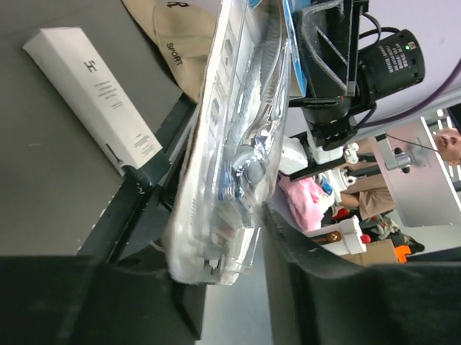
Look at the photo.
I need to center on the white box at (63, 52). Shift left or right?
left
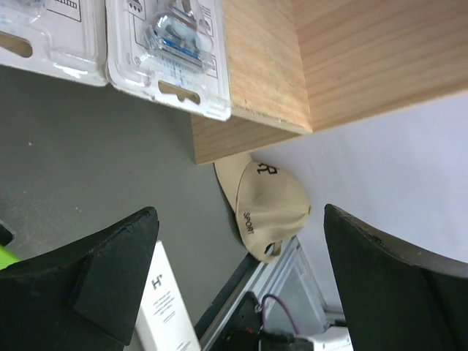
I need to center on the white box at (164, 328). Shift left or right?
left
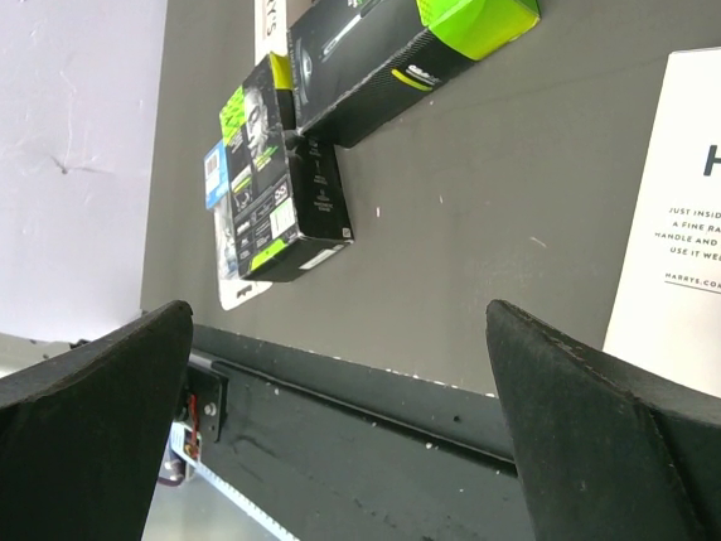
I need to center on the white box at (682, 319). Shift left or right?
right
